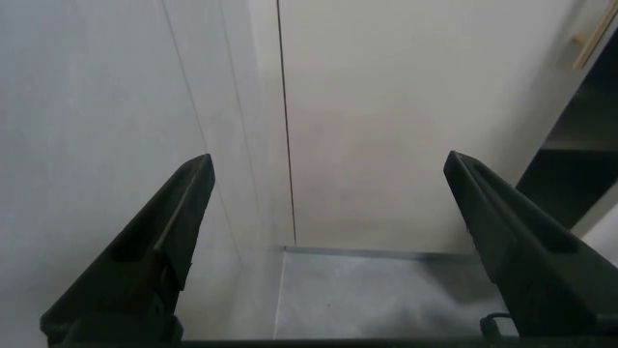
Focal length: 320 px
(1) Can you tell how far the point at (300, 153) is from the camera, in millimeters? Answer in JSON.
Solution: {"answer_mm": 531}
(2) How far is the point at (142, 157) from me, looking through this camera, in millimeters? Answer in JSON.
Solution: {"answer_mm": 169}
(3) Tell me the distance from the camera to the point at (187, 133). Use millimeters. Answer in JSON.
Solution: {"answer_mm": 222}
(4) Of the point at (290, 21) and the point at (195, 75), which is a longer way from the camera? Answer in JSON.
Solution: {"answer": "point at (290, 21)"}
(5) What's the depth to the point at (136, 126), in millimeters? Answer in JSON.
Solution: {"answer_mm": 162}
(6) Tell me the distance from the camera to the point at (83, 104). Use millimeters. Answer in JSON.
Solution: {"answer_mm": 127}
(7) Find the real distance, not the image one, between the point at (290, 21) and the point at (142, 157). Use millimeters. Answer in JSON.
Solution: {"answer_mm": 290}
